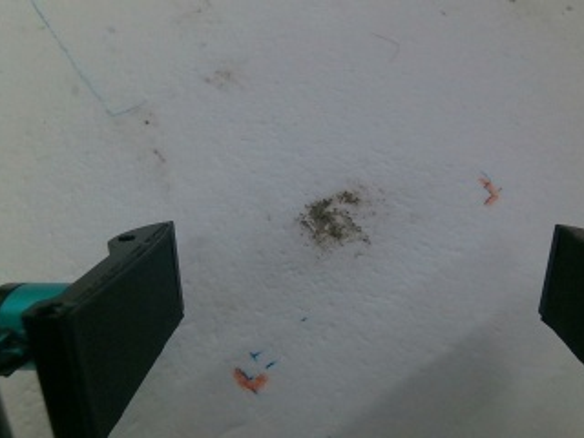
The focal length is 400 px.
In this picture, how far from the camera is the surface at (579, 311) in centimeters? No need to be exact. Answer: 8
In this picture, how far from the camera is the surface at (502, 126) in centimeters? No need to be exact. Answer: 15
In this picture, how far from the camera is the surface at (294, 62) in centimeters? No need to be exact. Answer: 16
